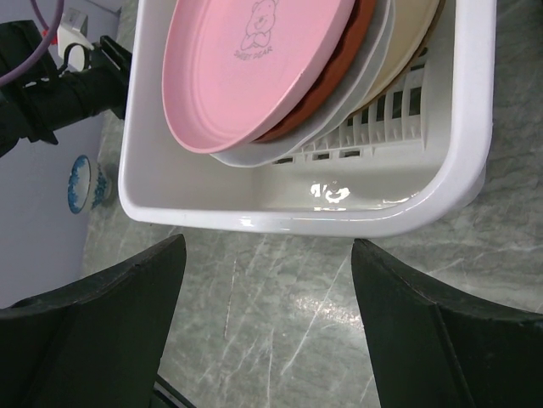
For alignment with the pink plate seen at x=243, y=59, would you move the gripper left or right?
Left
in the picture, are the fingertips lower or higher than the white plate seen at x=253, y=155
Lower
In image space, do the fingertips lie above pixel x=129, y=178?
No
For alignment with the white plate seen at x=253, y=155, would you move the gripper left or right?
Left
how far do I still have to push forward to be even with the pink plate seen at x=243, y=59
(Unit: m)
0.154 m
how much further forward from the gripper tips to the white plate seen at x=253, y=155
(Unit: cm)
9.8 cm
